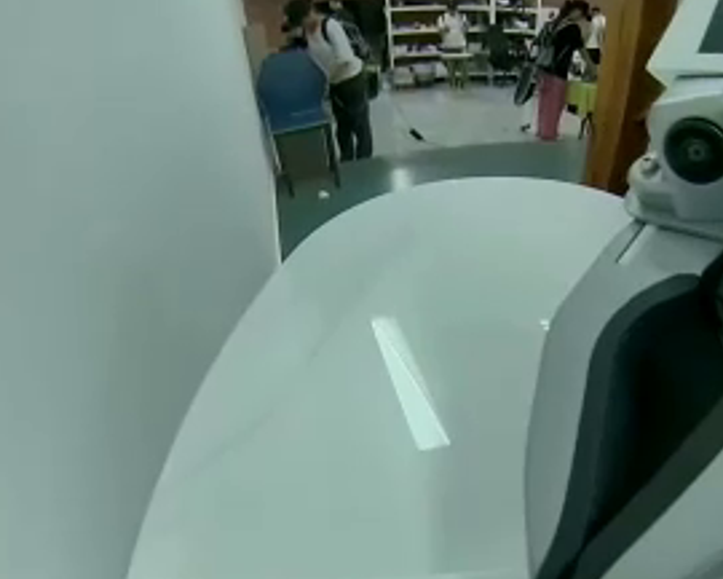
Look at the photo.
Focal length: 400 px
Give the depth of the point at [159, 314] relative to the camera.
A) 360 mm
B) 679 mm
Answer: A
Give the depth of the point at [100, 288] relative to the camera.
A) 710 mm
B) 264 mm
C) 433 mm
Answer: B
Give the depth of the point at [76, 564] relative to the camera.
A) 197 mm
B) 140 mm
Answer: B
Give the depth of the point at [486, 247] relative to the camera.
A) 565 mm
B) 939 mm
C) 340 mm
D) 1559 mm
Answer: C
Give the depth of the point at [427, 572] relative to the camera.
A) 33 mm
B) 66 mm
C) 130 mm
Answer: C
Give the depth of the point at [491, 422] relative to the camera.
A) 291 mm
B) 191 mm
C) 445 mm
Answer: B
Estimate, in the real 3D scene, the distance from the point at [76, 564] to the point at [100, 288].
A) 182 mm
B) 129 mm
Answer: A
